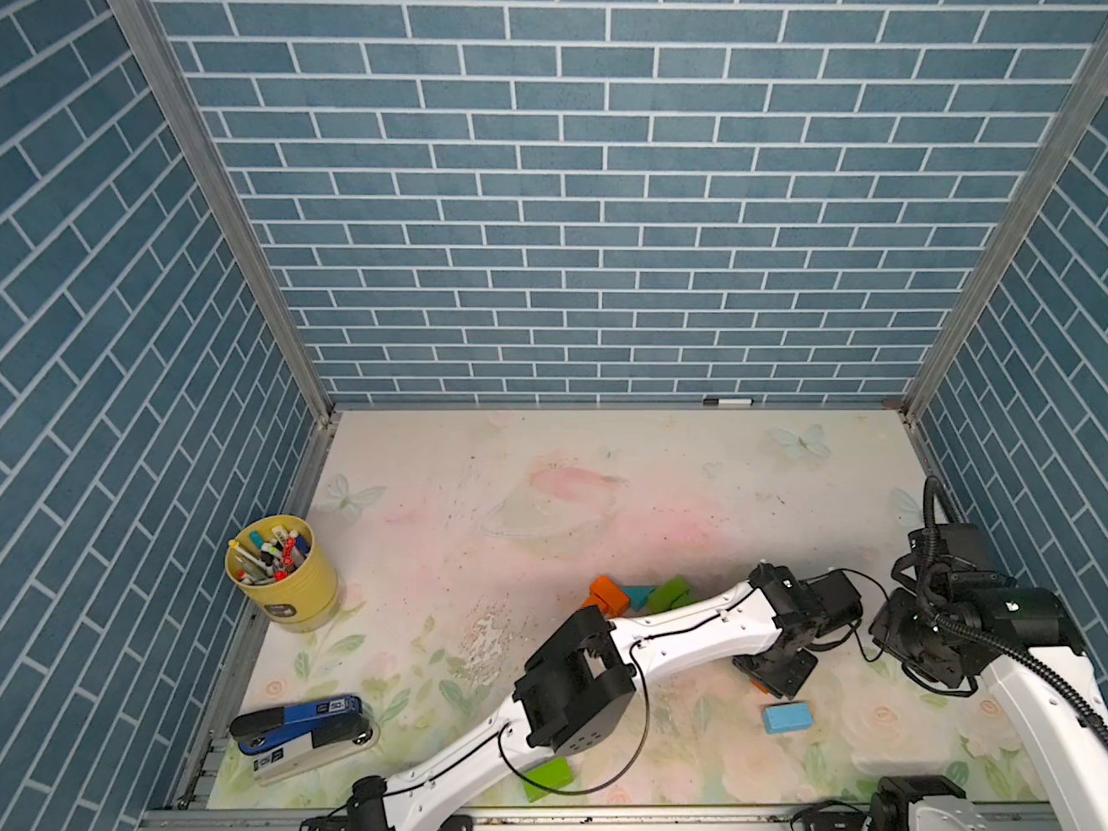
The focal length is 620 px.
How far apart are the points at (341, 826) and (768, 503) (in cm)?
79.9
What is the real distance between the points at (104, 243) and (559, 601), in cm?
73.9
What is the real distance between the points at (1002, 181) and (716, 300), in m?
0.449
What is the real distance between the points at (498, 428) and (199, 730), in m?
0.668
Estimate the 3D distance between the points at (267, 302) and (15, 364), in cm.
49.4
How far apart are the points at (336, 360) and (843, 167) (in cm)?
93.5
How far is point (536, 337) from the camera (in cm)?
114.7
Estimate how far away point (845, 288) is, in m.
1.066
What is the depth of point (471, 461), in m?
1.152
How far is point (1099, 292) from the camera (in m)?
0.816
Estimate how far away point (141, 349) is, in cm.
77.6
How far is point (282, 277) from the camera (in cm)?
104.7
